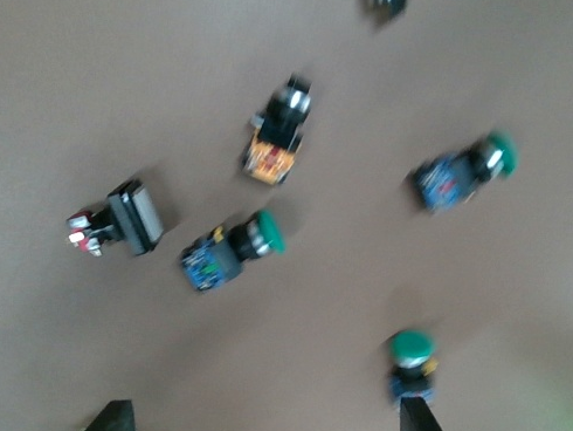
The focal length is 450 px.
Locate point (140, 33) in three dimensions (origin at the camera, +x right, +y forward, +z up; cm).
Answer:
(-10.1, 32.4, 12.6)

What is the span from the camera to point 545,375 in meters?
0.479

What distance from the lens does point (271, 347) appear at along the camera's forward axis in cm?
41.5

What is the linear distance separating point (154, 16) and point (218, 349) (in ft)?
0.900

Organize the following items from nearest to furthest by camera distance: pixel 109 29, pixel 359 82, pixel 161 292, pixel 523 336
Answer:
pixel 109 29 < pixel 359 82 < pixel 161 292 < pixel 523 336

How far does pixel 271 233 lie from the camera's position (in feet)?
1.157

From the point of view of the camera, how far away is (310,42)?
0.342 meters

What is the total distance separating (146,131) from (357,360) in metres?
0.282

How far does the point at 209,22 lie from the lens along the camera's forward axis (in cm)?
32.9

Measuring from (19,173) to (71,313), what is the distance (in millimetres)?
120

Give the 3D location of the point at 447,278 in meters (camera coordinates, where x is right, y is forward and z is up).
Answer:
(0.152, 0.422, -0.060)

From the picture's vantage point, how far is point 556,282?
444 mm

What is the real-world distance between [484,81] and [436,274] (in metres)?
0.173

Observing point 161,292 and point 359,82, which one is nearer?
point 359,82

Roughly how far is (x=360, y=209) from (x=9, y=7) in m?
0.290

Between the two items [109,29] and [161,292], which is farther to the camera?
[161,292]

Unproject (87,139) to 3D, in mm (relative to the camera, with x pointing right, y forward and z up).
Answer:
(-147, 339, 55)

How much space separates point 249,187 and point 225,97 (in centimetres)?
7.2

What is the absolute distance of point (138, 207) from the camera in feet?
1.089

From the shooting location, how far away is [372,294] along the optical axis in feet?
1.361

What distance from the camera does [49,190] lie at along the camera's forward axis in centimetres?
34.5

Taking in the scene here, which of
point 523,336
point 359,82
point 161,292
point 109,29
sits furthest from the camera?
point 523,336

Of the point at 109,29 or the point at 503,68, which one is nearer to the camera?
the point at 109,29
